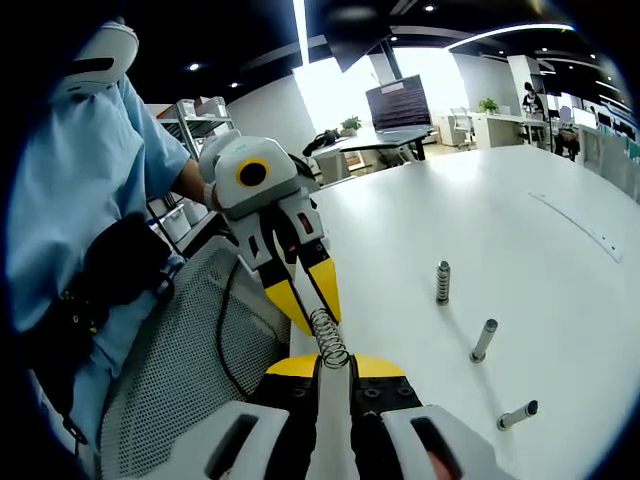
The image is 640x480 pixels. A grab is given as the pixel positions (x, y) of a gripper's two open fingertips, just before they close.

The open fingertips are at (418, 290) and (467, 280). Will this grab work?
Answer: Yes

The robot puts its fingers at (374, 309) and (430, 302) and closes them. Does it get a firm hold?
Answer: No

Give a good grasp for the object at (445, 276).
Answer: [[426, 293], [458, 276]]

